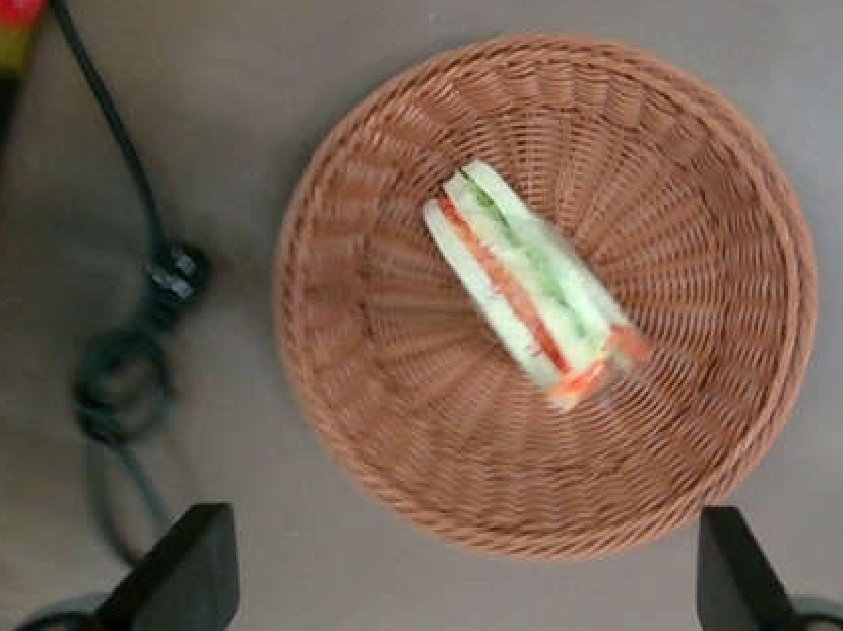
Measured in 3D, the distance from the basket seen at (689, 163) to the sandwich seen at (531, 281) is 12.6 centimeters.
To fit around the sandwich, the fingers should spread 5.6 centimeters.
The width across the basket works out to 29.3 centimeters.
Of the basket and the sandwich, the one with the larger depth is the basket.
